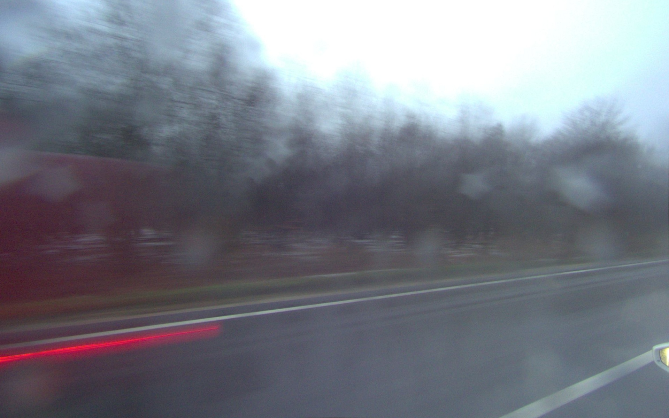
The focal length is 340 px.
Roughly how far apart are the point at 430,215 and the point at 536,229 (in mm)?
6711

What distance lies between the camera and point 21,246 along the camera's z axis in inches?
64.2

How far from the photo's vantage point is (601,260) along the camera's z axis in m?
12.0

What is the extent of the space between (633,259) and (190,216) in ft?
47.9

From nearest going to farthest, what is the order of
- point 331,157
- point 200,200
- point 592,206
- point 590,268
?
1. point 200,200
2. point 590,268
3. point 331,157
4. point 592,206

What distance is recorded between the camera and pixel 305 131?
15.0 metres

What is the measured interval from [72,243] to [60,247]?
0.18 ft

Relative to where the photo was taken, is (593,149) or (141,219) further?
(593,149)

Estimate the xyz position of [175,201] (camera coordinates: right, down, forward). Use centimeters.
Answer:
(-97, -6, 205)

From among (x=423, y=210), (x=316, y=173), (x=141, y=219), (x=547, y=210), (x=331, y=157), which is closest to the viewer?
(x=141, y=219)

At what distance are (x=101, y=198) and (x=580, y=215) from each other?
35.3 meters

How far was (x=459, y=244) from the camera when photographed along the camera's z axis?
23.0m

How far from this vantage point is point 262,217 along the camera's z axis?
2269mm

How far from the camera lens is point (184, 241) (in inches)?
79.3

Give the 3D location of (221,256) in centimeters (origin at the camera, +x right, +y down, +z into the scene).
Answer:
(-71, 27, 212)

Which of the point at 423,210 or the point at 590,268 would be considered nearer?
the point at 590,268

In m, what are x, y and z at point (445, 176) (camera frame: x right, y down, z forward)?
(6.05, -1.89, 19.18)

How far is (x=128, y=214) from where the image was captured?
1.90 metres

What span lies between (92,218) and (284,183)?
46.4 feet

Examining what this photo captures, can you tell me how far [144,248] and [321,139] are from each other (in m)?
13.7

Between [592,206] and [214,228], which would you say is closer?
[214,228]

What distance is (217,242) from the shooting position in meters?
2.11

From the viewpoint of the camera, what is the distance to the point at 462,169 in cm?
1941
